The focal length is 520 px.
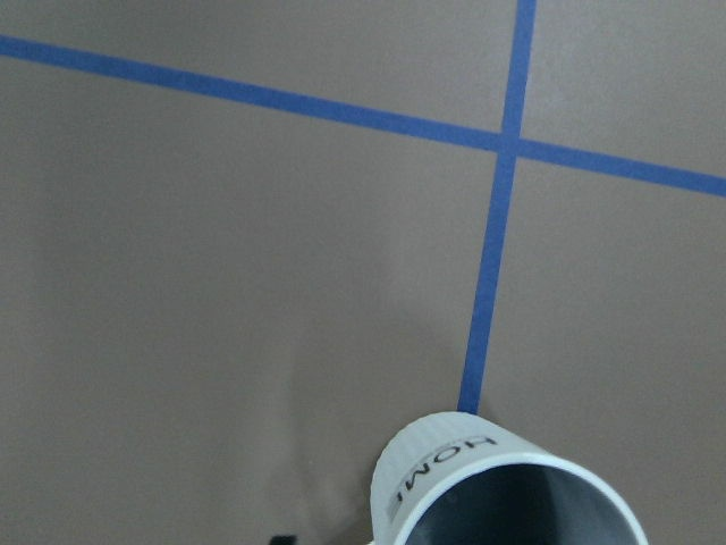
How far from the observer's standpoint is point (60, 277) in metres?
0.241

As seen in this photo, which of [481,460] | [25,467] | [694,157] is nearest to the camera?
[481,460]

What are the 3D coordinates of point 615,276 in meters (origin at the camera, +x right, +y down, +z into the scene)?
(0.124, 0.003, 0.259)

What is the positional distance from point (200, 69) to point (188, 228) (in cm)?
7.8

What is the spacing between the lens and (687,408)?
255mm

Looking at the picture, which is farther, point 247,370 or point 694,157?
point 694,157

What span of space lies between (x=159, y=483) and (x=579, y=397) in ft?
0.655

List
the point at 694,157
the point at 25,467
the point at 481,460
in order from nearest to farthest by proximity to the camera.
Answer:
the point at 481,460 < the point at 25,467 < the point at 694,157

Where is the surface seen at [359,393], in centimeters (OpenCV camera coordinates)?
(-0.3, 5.7, 24.6)

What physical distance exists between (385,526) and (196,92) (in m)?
0.208

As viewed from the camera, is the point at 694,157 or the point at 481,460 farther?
the point at 694,157

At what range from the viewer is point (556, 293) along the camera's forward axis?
0.256 m

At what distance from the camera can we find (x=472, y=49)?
0.868 feet

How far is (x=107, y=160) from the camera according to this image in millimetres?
248

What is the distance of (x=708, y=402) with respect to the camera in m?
0.256

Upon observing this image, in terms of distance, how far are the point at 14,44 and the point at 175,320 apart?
0.154 m

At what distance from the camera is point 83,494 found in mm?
234

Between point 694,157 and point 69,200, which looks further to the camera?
point 694,157

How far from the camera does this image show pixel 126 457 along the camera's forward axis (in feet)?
0.776

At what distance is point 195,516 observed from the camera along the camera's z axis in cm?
23.6

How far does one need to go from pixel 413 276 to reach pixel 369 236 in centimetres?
2.9

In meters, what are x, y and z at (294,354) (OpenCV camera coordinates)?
(-0.033, 0.039, 0.245)

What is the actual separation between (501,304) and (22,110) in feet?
0.809
